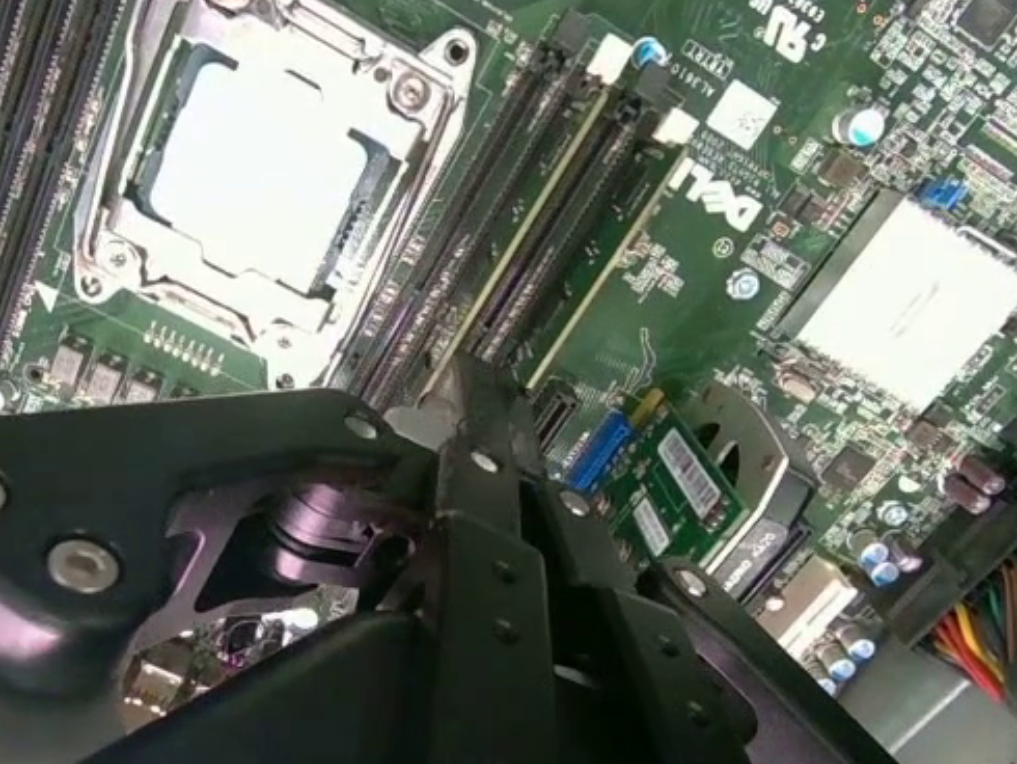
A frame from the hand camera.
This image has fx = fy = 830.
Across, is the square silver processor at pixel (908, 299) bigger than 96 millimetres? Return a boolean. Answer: False
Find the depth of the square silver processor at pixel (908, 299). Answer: I'd say 8.0 inches.
